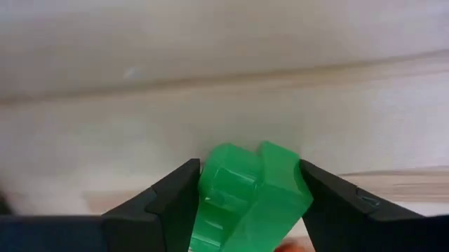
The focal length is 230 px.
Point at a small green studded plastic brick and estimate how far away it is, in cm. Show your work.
Position in the image: (256, 199)
Endpoints: (200, 197), (311, 197)
Size in pixels = 311 - 200 = 111 px
True size ≈ 4.2 cm
Depth = focal length * true size / size in pixels = 230 * 4.2 / 111 = 8.7 cm
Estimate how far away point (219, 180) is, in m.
0.083
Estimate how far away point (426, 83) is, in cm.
9.1
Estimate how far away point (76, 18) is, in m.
0.084
